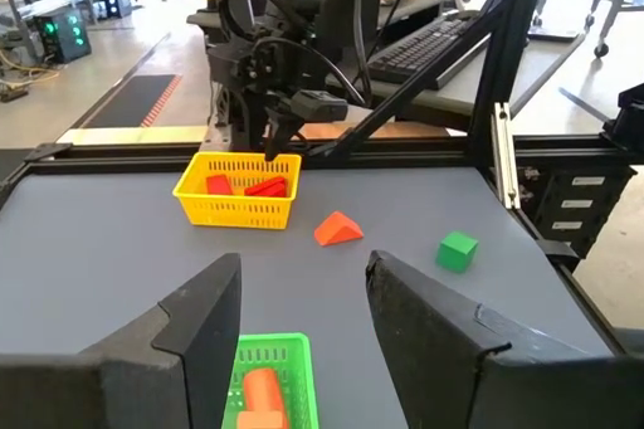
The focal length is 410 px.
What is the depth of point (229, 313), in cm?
8.8
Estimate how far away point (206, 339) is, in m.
0.07
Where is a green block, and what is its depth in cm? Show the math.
Position in the image: (457, 249)
Endpoints: (449, 271), (462, 232)
Span in pixels = sqrt((462 - 449)^2 + (271 - 232)^2) = 41 px
Real span: about 4.6 cm
Depth = focal length * real span / span in pixels = 410 * 4.6 / 41 = 46.0 cm
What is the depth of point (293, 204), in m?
0.58
